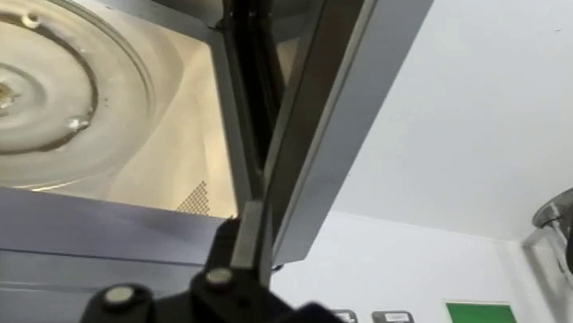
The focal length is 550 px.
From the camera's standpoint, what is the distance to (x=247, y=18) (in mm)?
450

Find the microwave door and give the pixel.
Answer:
[338,49]

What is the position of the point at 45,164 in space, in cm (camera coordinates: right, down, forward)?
(-24.1, 0.3, 56.0)

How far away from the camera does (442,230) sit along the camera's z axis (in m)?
1.001

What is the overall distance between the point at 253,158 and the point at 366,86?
0.578 feet

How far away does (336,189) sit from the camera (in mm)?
286

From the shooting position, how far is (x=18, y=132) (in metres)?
0.517

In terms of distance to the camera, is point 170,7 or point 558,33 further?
point 558,33

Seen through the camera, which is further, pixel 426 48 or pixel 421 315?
pixel 421 315

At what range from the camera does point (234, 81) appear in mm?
436

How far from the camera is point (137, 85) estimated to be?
1.620ft

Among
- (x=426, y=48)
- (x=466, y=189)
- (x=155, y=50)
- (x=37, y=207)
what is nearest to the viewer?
(x=37, y=207)

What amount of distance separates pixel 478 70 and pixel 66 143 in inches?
18.20

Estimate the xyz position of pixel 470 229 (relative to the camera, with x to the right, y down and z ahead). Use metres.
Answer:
(0.354, 0.131, 1.042)

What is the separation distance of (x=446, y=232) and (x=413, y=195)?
0.558 ft

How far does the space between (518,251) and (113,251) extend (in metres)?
0.966

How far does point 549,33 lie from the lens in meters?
0.612

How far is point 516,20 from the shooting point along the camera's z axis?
584mm
